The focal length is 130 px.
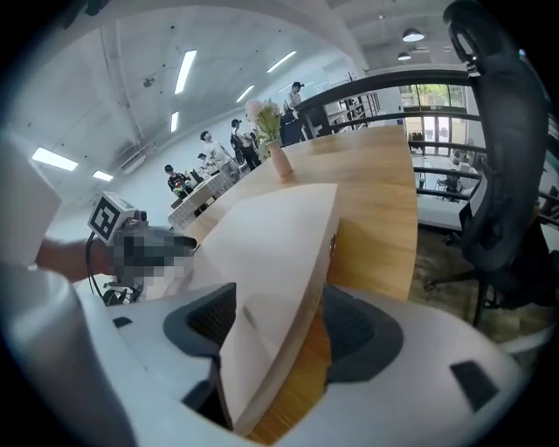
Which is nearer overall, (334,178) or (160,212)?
(334,178)

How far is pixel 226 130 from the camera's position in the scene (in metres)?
4.801

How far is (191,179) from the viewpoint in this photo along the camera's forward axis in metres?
3.237

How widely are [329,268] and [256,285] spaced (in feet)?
0.327

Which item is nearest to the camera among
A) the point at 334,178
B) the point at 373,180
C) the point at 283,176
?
the point at 373,180

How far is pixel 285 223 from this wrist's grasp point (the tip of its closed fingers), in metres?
0.083

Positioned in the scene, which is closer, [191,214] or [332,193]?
[332,193]

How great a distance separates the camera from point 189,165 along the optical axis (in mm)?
4411

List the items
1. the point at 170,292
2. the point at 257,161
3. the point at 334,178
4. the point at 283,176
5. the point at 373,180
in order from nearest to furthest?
the point at 170,292, the point at 373,180, the point at 334,178, the point at 283,176, the point at 257,161

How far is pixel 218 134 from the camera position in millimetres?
4671

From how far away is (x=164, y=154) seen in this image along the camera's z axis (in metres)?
3.741

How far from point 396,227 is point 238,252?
224mm

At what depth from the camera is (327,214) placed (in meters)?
0.149

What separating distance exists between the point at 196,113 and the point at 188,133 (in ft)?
2.850

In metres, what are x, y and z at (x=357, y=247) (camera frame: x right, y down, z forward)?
(0.108, 0.037, 0.164)

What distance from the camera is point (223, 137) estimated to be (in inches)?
188.81

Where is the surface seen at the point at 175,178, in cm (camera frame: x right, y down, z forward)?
(-221.7, -89.3, 229.6)

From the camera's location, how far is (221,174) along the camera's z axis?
2203 millimetres

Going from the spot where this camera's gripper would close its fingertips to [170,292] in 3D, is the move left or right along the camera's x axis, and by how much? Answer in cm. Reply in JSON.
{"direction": "left", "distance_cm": 14.1}

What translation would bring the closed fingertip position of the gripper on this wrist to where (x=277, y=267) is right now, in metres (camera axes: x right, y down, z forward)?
(0.005, -0.007, 0.018)

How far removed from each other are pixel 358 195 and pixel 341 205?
0.146 feet

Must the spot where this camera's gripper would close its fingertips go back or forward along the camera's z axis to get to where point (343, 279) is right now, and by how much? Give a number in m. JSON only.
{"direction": "forward", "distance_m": 0.037}

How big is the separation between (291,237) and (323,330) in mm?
110

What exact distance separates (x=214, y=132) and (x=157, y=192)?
3.315 metres

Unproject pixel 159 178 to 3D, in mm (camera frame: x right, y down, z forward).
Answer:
(-4553, -1594, 3834)

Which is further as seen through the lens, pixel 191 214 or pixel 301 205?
pixel 191 214

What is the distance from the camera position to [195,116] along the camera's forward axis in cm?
390.5
